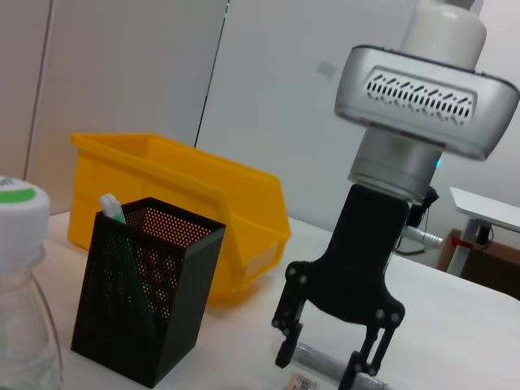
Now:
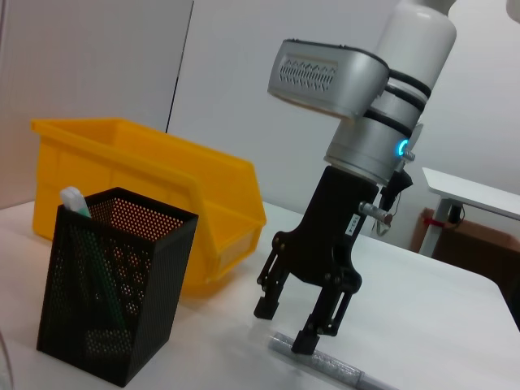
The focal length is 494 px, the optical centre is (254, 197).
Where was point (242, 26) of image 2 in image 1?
[270, 46]
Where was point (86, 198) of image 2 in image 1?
[122, 206]
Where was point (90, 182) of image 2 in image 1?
[124, 192]
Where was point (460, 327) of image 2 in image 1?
[485, 345]
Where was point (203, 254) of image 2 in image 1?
[229, 264]
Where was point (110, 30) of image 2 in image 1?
[144, 50]
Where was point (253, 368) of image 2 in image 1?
[277, 376]
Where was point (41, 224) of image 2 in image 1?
[75, 233]
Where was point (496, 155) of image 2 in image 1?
out of view
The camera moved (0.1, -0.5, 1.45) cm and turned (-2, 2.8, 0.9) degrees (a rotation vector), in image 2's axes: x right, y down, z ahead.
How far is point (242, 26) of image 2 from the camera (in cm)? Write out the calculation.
Match in image 1: (270, 46)
Lens distortion: small
Corrected for the turn = (270, 46) rotated by (2, -2.8, -0.9) degrees = (243, 27)
Disparity in x = 243 − 242 = 1 px, too small to triangulate
Estimated depth ≈ 85.5 cm
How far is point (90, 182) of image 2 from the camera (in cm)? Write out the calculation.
Match in image 1: (124, 192)
Lens distortion: small
Corrected for the turn = (124, 192) rotated by (2, -2.8, -0.9) degrees = (97, 177)
Disparity in x = 97 − 90 = 7 px, too small to triangulate
Estimated depth ≈ 47.0 cm
